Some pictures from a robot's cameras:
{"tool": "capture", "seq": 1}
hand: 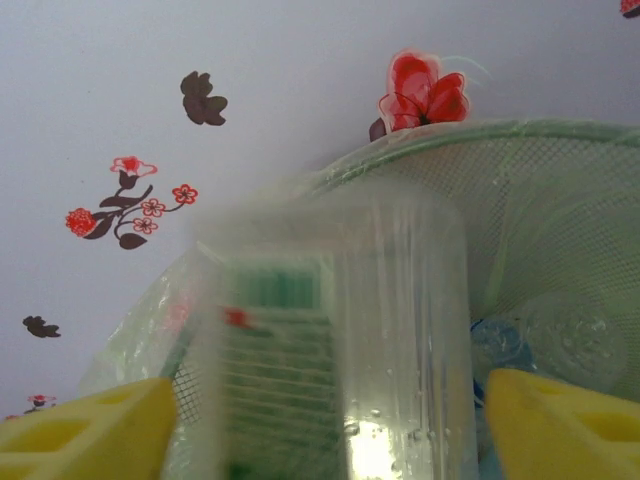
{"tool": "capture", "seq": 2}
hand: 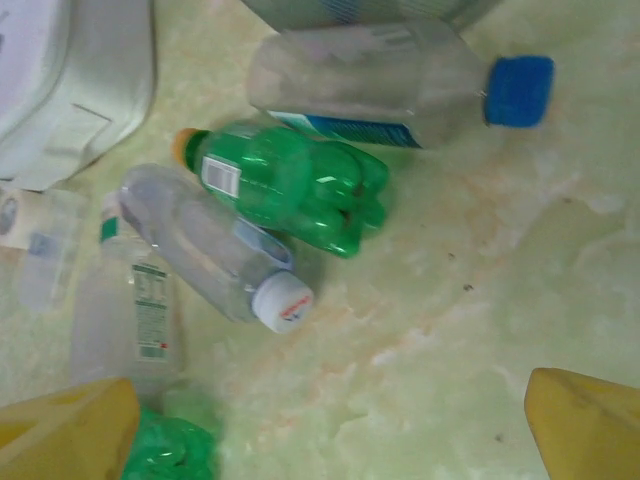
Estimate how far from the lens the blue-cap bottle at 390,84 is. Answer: I'd say 18.4 cm.
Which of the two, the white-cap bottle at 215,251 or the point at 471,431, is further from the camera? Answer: The white-cap bottle at 215,251 is further away.
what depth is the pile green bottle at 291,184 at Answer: Its depth is about 20.0 cm.
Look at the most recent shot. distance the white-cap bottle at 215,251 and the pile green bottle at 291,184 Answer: That's roughly 6.4 cm.
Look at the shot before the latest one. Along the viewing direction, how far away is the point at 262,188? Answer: Somewhere near 34.5 cm.
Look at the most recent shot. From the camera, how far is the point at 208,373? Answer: I'd estimate 28.1 cm.
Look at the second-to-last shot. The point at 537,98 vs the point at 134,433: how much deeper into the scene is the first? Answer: 24.5 cm behind.
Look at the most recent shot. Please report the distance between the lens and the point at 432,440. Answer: Somewhere near 19.5 cm.
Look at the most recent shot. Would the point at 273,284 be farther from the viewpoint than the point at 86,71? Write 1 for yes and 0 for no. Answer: 0
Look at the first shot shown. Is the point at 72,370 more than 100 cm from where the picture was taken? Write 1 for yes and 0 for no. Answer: 0
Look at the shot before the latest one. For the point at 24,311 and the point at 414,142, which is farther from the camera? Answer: It would be the point at 24,311.
